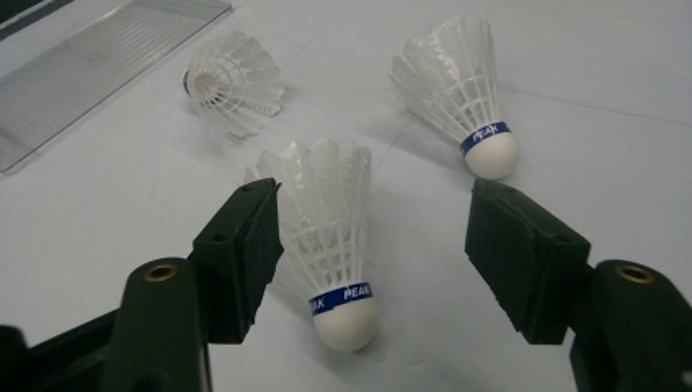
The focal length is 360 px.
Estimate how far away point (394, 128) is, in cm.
22.2
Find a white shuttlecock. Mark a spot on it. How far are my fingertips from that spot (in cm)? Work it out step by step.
Where the fingertips would meet: pixel (373, 216), depth ≈ 11.2 cm
White shuttlecock: pixel (443, 71), depth ≈ 17.8 cm
Ahead = object depth - fingertip depth = 17.8 - 11.2 = 6.6 cm
Right of the fingertips ≈ 4.0 cm
Down from the fingertips ≈ -6.9 cm
Distance = √(ahead² + right² + down²) = √(6.6² + 4.0² + (-6.9)²) = 10.4 cm
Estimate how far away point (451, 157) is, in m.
0.200
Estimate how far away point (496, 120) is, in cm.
17.7
